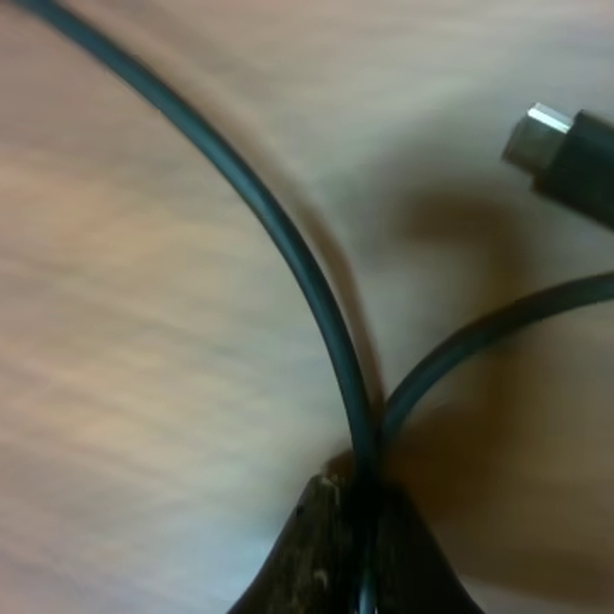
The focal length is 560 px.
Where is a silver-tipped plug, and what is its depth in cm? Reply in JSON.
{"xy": [543, 127], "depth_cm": 8.6}
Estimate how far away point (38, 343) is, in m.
0.103
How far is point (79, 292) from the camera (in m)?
0.100
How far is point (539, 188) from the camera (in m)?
0.087
